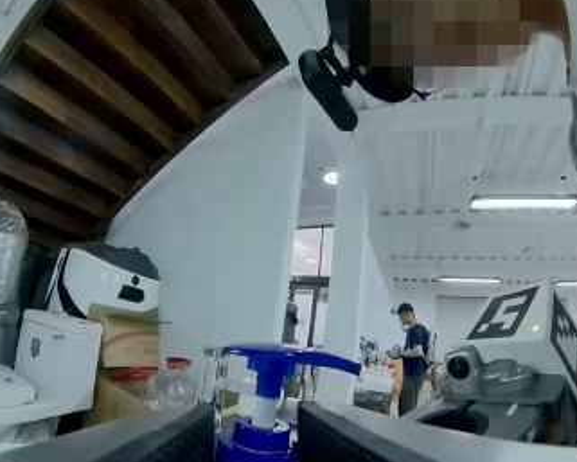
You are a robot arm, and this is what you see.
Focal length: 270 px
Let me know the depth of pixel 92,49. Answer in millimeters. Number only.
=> 1201
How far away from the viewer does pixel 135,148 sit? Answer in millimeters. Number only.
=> 1776
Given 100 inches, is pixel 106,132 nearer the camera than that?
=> yes
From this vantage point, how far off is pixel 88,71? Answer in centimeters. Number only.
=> 124.1
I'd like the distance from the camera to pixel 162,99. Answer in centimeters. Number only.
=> 160.6
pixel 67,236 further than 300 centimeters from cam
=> no
